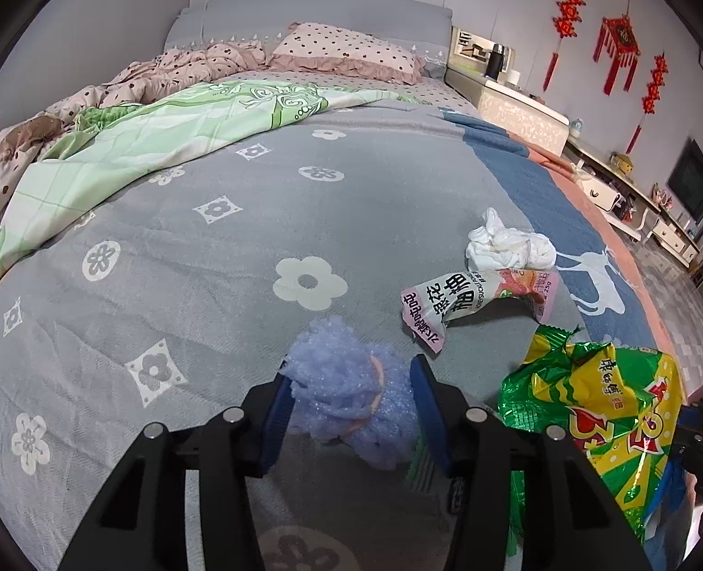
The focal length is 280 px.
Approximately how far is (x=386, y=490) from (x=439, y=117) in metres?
0.589

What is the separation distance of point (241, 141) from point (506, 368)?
1.278 feet

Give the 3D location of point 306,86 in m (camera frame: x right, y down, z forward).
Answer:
(-0.105, -0.450, 0.514)

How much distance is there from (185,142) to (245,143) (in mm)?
83

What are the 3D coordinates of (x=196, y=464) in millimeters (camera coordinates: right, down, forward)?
(-47, 53, 62)

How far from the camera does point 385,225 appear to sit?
0.225 meters

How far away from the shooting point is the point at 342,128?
0.376 meters

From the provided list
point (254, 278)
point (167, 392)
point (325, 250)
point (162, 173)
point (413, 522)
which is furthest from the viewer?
point (162, 173)

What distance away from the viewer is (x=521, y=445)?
6.3cm

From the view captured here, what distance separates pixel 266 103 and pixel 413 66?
109.1 cm

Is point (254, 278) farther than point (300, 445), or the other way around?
point (254, 278)

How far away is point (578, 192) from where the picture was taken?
13.63 inches

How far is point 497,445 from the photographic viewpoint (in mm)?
60

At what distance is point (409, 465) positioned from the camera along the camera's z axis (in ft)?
0.361

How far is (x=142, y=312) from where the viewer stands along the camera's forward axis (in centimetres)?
14.7

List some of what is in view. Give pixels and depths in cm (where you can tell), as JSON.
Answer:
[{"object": "tan band", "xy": [380, 381]}, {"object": "crinkly green-and-yellow foil snack bag", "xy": [597, 413]}, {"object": "knotted white tissue ball", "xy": [510, 244], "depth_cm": 18.9}, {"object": "pink-and-white printed wrapper", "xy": [474, 299], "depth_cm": 15.5}, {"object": "big grey flower-print bedspread", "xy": [181, 276], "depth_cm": 16.9}]

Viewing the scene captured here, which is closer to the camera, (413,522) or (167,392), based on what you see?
(413,522)

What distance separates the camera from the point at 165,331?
0.466 ft
